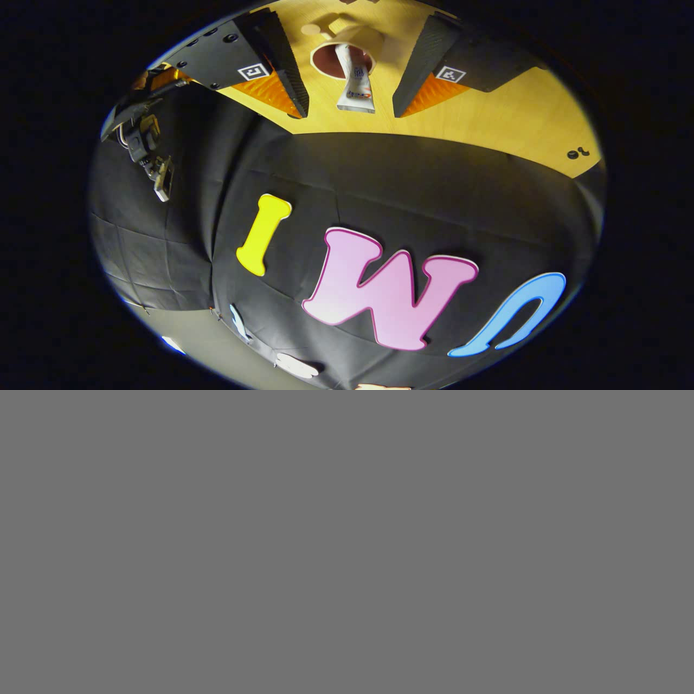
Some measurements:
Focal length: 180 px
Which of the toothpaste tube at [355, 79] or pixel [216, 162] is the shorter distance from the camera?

toothpaste tube at [355, 79]

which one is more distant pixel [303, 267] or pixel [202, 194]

pixel [202, 194]

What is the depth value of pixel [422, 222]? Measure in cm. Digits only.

33.4

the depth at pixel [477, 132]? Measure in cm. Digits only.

30.7

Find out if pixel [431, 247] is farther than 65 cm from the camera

No

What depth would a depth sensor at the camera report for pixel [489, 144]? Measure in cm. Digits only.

32.3

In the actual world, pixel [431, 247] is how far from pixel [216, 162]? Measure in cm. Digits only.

91.8

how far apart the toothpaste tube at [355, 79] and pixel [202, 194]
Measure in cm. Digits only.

89.2

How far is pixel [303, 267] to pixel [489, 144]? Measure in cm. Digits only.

61.7

